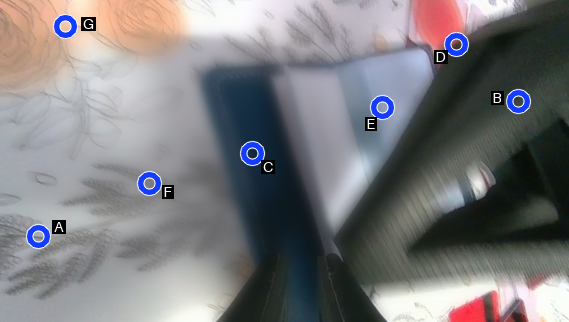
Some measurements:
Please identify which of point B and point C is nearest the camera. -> point B
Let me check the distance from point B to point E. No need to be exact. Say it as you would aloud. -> ten centimetres
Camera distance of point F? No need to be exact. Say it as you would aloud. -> eleven centimetres
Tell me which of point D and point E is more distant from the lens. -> point E
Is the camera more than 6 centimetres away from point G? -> yes
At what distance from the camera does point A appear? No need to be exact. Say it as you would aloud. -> ten centimetres
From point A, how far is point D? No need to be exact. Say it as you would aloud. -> fourteen centimetres
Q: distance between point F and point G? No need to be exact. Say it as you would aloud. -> five centimetres
